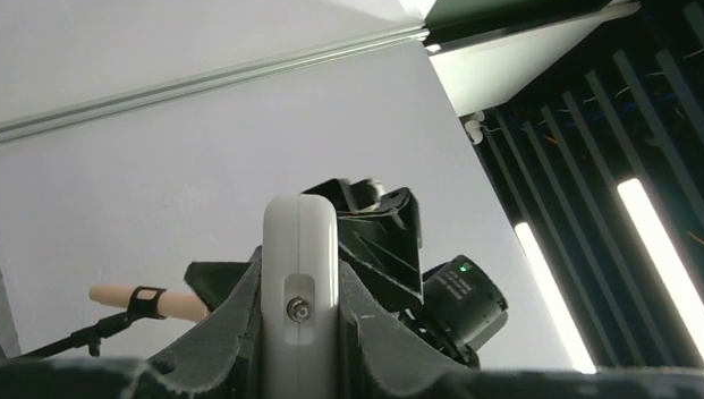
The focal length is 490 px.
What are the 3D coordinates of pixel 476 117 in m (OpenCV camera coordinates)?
(0.669, -0.446, 2.735)

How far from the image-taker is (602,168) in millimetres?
2198

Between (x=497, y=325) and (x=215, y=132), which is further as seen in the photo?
(x=215, y=132)

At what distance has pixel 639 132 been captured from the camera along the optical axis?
207.5 centimetres

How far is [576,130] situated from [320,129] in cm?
175.7

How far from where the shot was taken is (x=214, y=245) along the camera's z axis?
0.882 m

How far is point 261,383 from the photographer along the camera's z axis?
0.102m

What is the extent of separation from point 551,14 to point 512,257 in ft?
3.928

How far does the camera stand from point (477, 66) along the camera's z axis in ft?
6.373

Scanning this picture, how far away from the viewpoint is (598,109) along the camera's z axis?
7.309 ft

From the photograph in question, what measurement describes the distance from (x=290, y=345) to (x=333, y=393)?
14mm

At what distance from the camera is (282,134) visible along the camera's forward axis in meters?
0.983

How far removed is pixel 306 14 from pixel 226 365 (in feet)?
3.029

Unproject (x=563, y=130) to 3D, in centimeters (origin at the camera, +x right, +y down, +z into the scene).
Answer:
(98.6, -32.0, 238.5)

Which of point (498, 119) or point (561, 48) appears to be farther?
point (498, 119)

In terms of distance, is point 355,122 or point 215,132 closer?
point 215,132

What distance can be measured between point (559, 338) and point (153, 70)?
3.069ft

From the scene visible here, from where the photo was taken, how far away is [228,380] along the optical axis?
0.234 ft

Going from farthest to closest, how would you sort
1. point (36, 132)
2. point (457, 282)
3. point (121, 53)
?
point (36, 132), point (121, 53), point (457, 282)

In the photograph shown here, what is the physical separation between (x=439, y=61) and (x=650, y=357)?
1722 millimetres

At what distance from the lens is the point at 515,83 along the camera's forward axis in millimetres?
2347

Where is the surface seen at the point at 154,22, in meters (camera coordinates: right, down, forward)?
(-0.315, -0.283, 0.756)

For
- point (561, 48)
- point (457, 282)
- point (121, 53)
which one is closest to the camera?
point (457, 282)
